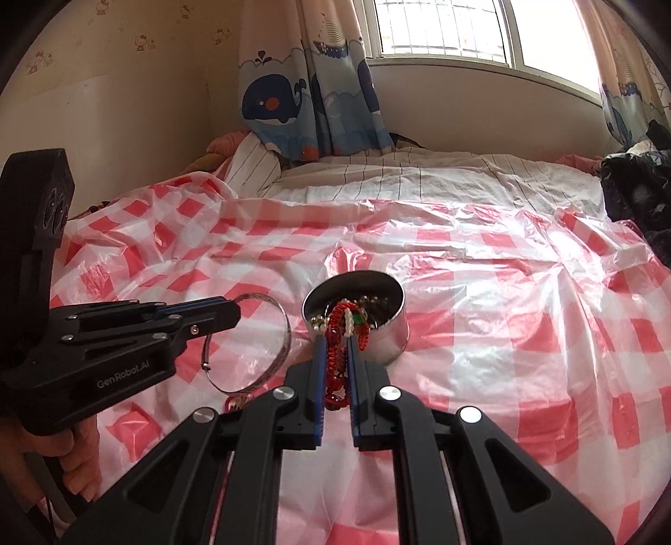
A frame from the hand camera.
distance camera point (456, 168)
Reply in plain English.
It's about 65.5 centimeters away.
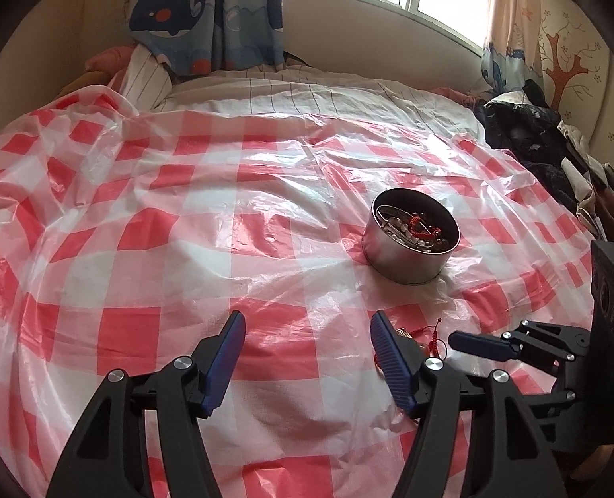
distance camera point (351, 138)
Reply in plain English.
It's about 42.7 centimeters away.
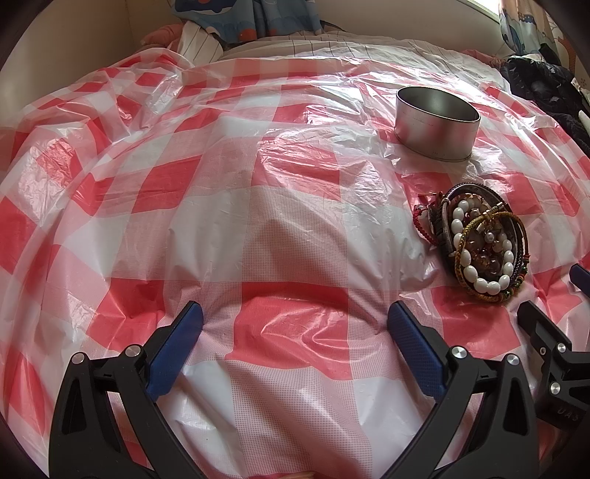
distance camera point (177, 108)
Reply in plain English.
It's about 32.1 centimeters away.
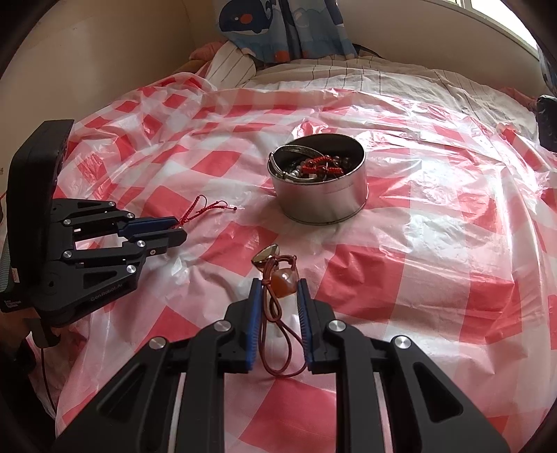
distance camera point (152, 304)
Reply in plain English.
It's about 16.2 centimeters away.
